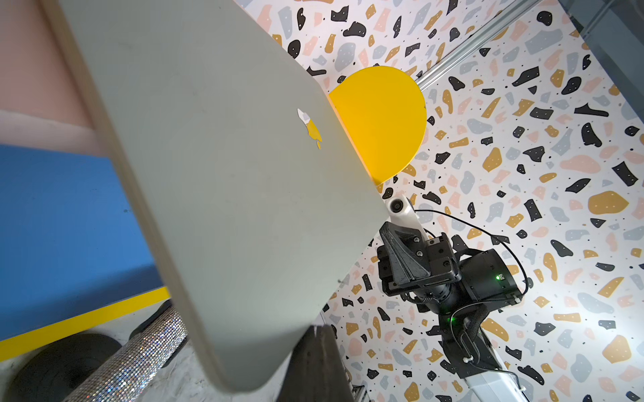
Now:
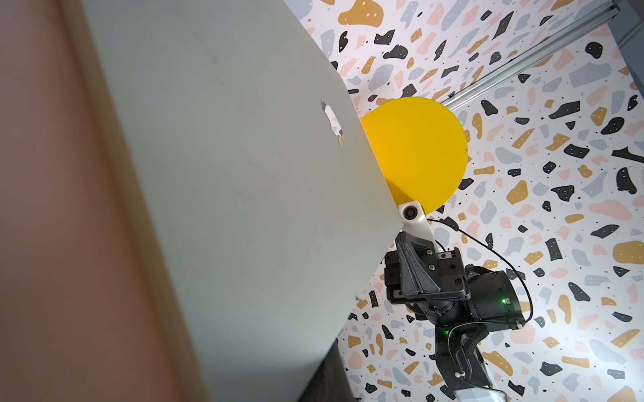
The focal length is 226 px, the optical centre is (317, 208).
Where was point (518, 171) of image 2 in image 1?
[490, 139]
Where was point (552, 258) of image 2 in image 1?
[533, 219]
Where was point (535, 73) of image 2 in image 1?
[494, 45]
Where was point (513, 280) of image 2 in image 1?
[498, 246]
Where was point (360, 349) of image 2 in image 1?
[358, 335]
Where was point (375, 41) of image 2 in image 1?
[332, 18]
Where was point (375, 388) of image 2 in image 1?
[377, 373]
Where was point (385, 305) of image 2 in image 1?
[378, 287]
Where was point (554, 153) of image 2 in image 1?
[522, 118]
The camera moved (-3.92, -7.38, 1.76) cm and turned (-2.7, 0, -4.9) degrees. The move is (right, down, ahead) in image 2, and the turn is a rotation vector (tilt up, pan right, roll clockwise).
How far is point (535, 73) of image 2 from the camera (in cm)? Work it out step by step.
Match in image 1: (494, 45)
Lens distortion: small, but non-square pixels can throw off triangulation
Depth by eye ≈ 55.9 cm
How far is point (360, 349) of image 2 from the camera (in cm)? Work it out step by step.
Match in image 1: (358, 335)
Lens distortion: small, but non-square pixels can throw off triangulation
Depth by eye ≈ 77.9 cm
